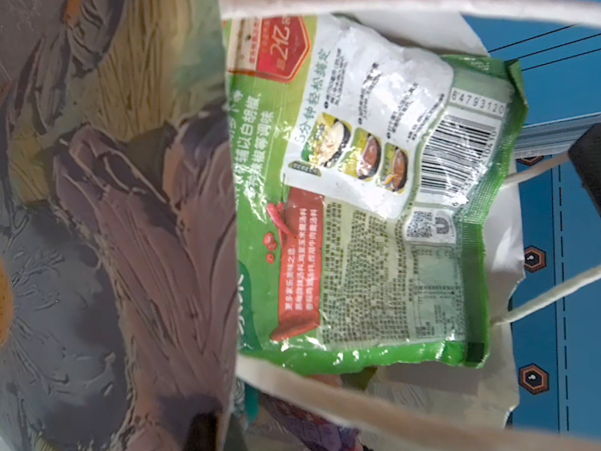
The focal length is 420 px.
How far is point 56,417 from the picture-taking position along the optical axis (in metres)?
0.125

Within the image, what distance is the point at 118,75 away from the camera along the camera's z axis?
3.46 inches

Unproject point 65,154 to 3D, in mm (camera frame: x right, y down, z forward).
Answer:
(-65, -19, 106)

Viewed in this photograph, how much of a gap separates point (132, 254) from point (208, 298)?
0.027 meters

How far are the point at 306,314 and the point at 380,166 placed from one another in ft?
0.194

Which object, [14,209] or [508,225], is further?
[508,225]

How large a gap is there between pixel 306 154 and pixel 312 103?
1.6 cm

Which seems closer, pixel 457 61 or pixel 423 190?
pixel 457 61

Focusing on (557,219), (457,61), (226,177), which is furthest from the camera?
(557,219)

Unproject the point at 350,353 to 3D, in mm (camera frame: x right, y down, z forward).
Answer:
(18, 47, 176)

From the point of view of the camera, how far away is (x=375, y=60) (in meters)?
0.134

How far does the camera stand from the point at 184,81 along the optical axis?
0.076 meters

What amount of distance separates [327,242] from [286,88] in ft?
0.187

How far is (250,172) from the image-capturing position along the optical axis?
0.143m

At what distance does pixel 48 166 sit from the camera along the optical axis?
0.113m

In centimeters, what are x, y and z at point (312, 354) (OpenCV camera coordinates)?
(0.3, 4.6, 16.6)

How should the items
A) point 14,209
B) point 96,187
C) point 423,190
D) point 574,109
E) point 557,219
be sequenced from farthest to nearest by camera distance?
1. point 557,219
2. point 574,109
3. point 423,190
4. point 14,209
5. point 96,187

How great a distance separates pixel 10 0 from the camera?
0.255m

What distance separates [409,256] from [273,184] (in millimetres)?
76

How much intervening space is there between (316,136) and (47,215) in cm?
9.1

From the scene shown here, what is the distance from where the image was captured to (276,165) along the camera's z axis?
14.2cm

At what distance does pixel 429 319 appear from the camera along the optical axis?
0.643 feet

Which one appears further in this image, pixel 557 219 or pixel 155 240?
pixel 557 219
